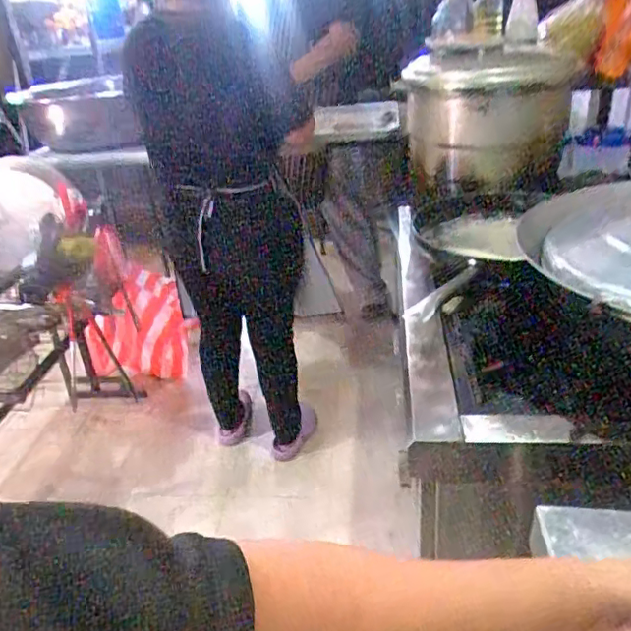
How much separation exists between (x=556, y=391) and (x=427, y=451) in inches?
6.91

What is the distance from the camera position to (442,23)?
1637mm

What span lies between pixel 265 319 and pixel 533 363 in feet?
4.624

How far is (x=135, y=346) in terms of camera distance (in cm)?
226.0

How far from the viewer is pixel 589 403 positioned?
0.697 metres

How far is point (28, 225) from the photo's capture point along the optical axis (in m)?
1.692

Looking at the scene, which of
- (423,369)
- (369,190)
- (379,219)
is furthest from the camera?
(379,219)

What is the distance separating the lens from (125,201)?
5.943 ft

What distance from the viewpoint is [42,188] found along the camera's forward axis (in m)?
1.595

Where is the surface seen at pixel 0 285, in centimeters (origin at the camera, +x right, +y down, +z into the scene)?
(-73.8, -7.0, 133.8)

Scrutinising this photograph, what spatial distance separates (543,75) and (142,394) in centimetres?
169.3

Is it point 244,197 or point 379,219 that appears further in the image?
point 379,219

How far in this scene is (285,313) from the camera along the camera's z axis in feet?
6.615

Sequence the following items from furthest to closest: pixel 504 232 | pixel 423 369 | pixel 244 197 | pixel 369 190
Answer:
pixel 369 190 > pixel 244 197 > pixel 504 232 > pixel 423 369

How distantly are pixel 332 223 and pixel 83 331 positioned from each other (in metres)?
1.469

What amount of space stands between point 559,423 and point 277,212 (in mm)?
1243

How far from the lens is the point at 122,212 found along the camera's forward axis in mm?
1857

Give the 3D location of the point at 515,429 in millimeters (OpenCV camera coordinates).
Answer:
(250, 142, 732)

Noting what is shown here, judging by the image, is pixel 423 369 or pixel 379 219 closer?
pixel 423 369

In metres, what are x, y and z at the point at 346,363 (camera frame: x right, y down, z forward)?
(0.134, 0.207, 2.515)

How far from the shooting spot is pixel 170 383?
231.9 cm

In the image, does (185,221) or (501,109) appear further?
(185,221)

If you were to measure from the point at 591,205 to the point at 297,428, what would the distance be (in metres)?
1.307
